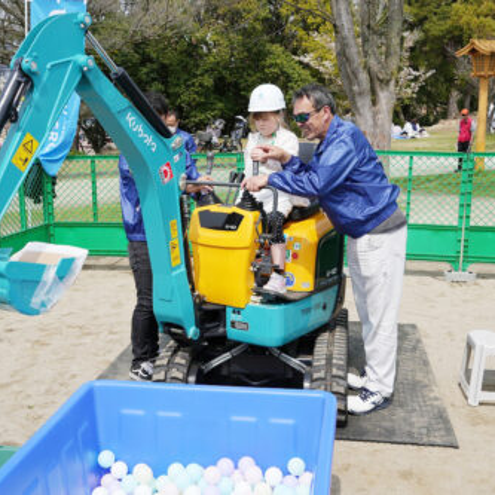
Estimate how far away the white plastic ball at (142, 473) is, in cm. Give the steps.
Opposite edges: (131, 473), (153, 473)
True size ≈ 9.8 cm
Size in the image = 153 - 131 = 22 px
Focal length ≈ 670 px
Depth = focal length × true size / size in the image = 670 × 9.8 / 22 = 298.5 cm
